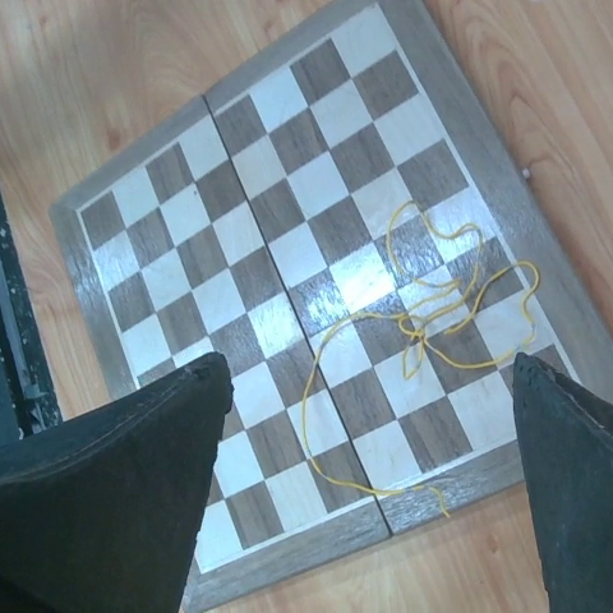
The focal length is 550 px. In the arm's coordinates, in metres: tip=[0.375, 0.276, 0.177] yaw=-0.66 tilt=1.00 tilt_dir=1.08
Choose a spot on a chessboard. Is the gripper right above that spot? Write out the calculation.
Chessboard: pixel (231, 239)
Where the gripper would land: (449, 364)
Offset right in the image ≈ -0.131 m
Offset up in the image ≈ 0.076 m
Image right, in the arm's axes = (cos(yaw), sin(yaw)) = (cos(-0.66), sin(-0.66)) = (0.790, -0.613)
Image up, in the arm's axes = (-sin(yaw), cos(yaw)) = (0.613, 0.790)
Move = offset right · image right + offset up · image up = -0.131 · (0.790, -0.613) + 0.076 · (0.613, 0.790) = (-0.057, 0.140) m
Goal = tip + move = (0.375, 0.276) + (-0.057, 0.140) = (0.318, 0.416) m
Length of the move = √((-0.057)² + 0.140²) = 0.151 m
Lined up (within 0.02 m)? 0.151 ≥ 0.02, so no
